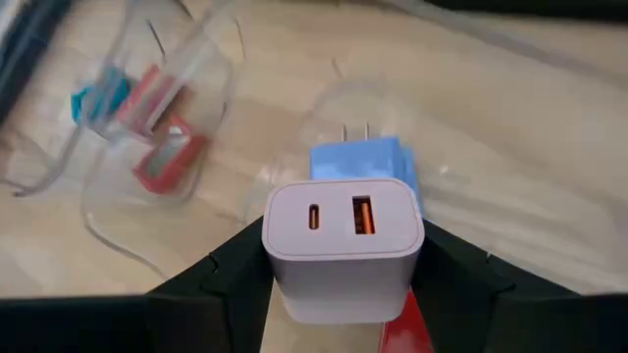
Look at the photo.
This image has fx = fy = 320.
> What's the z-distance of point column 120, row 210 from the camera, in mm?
294 millimeters.
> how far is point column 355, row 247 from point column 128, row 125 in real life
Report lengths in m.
0.293 meters.
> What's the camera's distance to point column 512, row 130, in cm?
19.1 centimeters.
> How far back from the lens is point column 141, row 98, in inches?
11.6 inches.
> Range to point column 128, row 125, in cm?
29.8 centimeters.
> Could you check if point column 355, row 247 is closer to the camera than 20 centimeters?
Yes.
